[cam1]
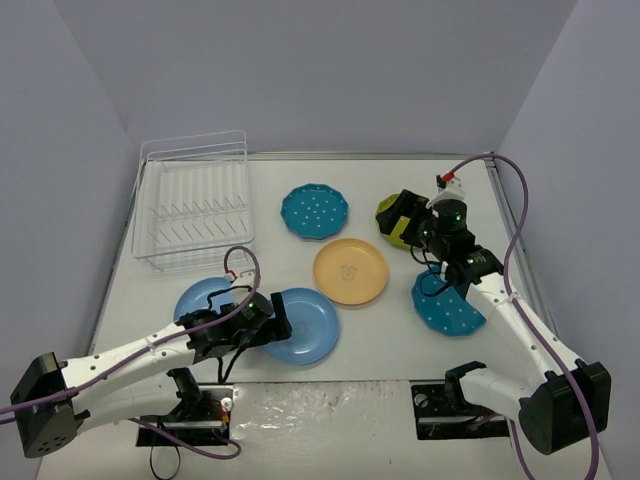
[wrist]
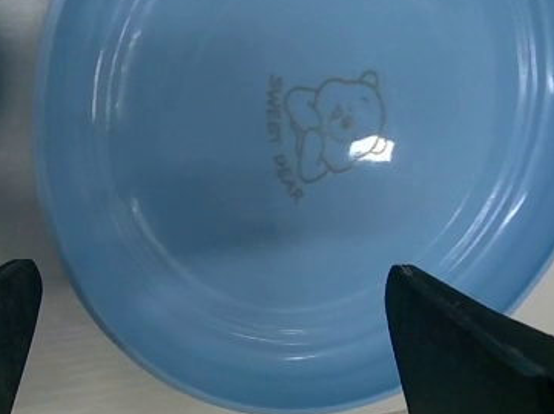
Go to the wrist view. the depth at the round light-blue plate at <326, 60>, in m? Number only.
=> 0.198
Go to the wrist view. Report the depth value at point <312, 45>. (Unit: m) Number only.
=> 0.194
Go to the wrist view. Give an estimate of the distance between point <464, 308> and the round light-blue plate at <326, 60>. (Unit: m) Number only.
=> 0.110
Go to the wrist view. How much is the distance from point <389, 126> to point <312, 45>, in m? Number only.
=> 0.042
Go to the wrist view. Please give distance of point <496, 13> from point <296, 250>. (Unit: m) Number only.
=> 0.111
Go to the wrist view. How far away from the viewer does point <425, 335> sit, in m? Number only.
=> 0.123
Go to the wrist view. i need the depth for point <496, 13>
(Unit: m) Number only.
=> 0.218
